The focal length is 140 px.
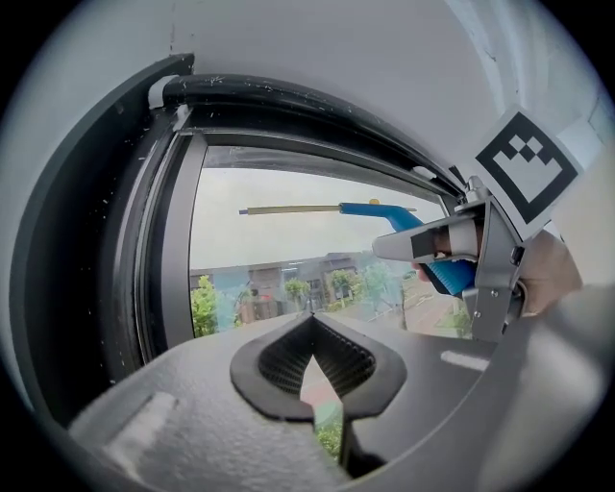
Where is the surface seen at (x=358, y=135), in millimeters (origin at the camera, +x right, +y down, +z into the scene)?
(63, -139, 154)

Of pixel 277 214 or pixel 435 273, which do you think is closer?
pixel 435 273

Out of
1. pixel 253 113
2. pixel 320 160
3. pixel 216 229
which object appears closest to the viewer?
pixel 253 113

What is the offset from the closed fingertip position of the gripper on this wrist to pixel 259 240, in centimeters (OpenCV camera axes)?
(-7.2, -5.7, 7.3)

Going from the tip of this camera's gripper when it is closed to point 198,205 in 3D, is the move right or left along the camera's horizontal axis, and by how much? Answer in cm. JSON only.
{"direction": "left", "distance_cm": 14.8}

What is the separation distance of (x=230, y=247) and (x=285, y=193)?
0.360ft

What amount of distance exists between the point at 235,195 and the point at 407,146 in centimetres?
27.5

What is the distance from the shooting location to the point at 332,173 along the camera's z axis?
24.7 centimetres

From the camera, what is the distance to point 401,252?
0.11 m

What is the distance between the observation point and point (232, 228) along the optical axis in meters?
0.17

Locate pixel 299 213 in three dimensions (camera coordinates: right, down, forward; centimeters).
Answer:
(-1.5, -4.5, 21.3)

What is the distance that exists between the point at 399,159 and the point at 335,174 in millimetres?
112

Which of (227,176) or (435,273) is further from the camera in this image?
(227,176)

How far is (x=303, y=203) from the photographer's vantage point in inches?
8.56

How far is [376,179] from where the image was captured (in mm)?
295

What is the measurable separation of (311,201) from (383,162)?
0.12m

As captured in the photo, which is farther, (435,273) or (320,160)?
(320,160)

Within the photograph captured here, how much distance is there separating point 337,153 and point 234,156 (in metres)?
0.17

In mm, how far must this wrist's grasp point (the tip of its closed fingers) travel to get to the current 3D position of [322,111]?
191

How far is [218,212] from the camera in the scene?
0.545 feet

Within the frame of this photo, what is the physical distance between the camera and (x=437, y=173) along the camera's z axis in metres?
0.24

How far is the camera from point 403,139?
0.17 m

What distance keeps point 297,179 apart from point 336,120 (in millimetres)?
106

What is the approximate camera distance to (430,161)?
217 mm

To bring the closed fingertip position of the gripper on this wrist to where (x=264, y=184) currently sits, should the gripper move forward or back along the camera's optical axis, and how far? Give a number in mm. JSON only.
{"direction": "forward", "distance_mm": 86}

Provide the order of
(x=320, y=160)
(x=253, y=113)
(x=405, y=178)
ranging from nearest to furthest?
1. (x=253, y=113)
2. (x=320, y=160)
3. (x=405, y=178)

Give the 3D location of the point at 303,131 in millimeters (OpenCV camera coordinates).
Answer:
(-6, -117, 128)
